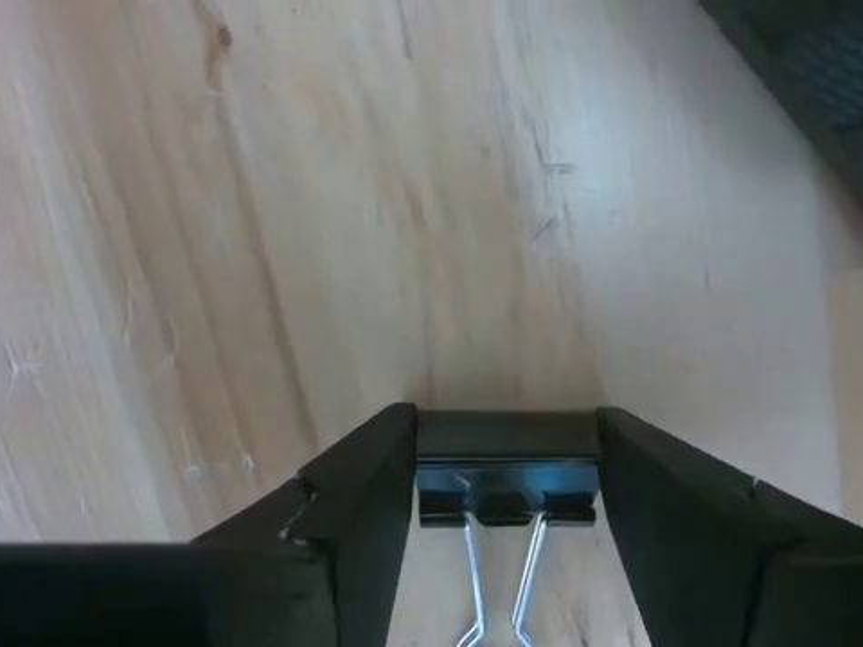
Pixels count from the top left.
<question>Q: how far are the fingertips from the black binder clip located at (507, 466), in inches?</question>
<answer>0.7 in.</answer>
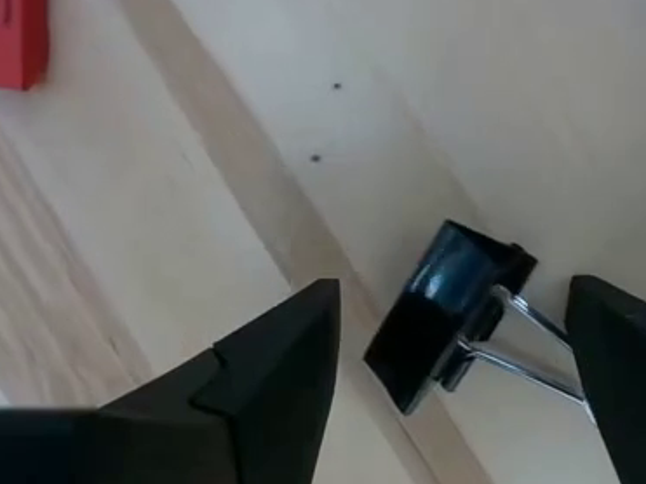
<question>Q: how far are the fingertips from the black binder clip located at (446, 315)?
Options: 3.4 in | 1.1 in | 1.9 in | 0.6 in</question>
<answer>0.6 in</answer>
